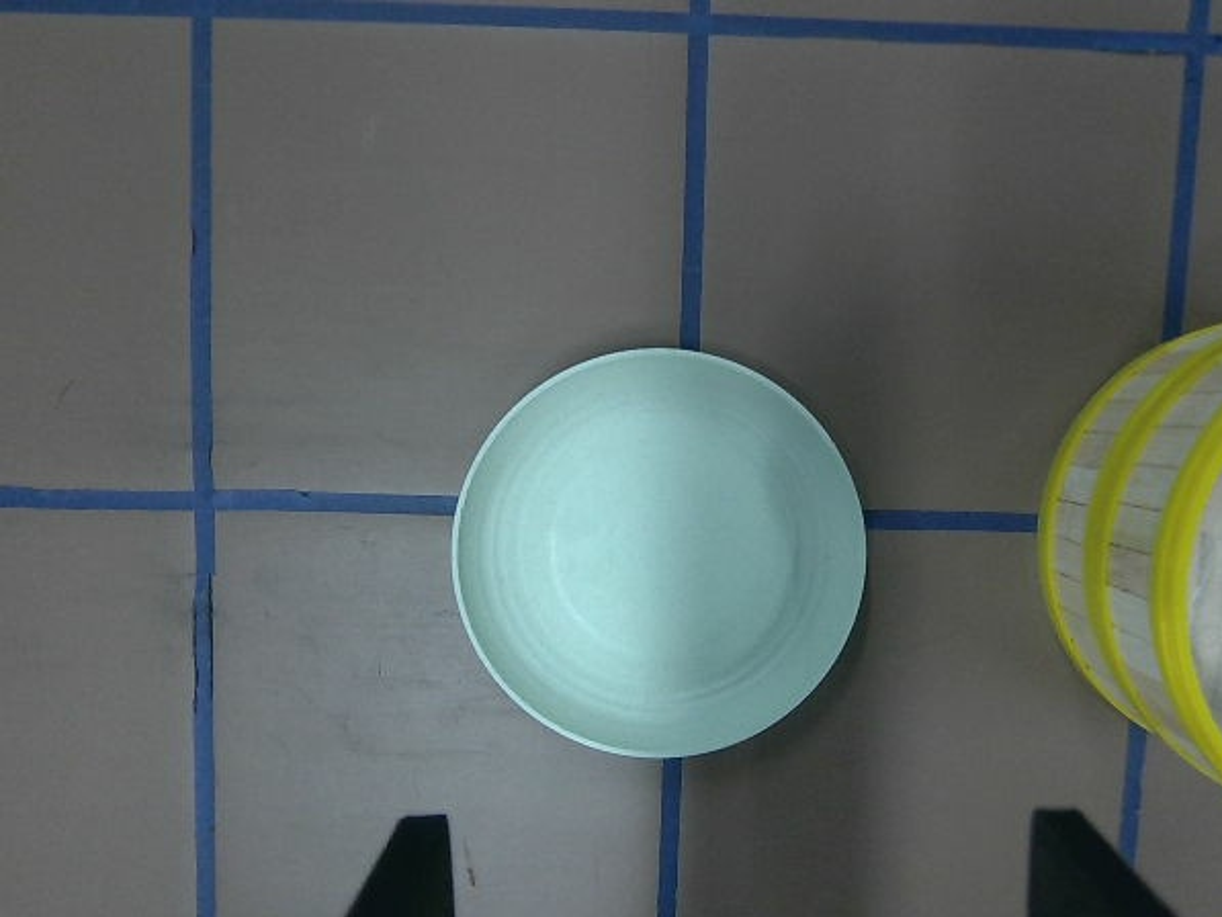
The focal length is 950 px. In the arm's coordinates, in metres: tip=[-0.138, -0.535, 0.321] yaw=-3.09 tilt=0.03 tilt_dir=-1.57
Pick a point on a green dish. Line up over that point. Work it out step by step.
Green dish: pixel (658, 553)
Going straight down, the gripper lands at: (684, 559)
Error right in the picture: about -0.014 m
Error up in the picture: about 0.003 m
Picture right, in the arm's axes = (cos(yaw), sin(yaw)) = (cos(-3.09), sin(-3.09)) = (-0.999, -0.052)
Picture up, in the arm's axes = (-sin(yaw), cos(yaw)) = (0.052, -0.999)
Move = error right * picture right + error up * picture up = -0.014 * (-0.999, -0.052) + 0.003 * (0.052, -0.999) = (0.014, -0.002) m
Target = tip + move = (-0.138, -0.535) + (0.014, -0.002) = (-0.124, -0.537) m
Distance to move = sqrt(0.014^2 + (-0.002)^2) = 0.014 m
Lined up before moving (within 0.02 m)? 0.014 < 0.02, so yes
